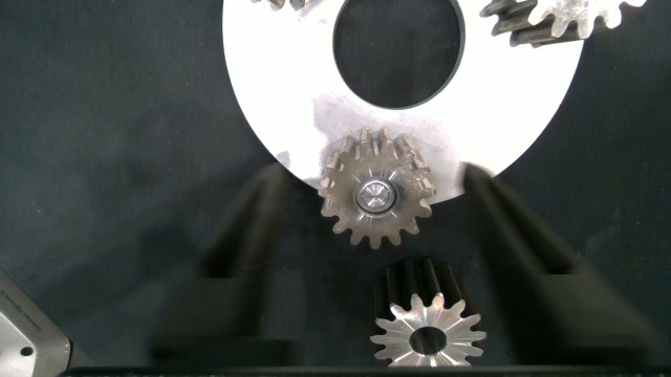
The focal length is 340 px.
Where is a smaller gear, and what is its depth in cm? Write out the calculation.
Pixel: (375, 196)
Edge pixels: (334, 216), (422, 159)
Apparent size = √((422 - 334)² + (216 - 159)²) = 105 px
True size ≈ 3.5 cm
Depth = focal length · true size / apparent size = 340 · 3.5 / 105 = 11.3 cm
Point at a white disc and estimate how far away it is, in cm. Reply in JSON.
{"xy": [274, 94], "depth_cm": 14.1}
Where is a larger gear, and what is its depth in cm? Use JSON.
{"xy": [428, 337], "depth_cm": 15.0}
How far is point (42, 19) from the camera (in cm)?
14.4
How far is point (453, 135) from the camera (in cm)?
14.2
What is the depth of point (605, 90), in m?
0.136
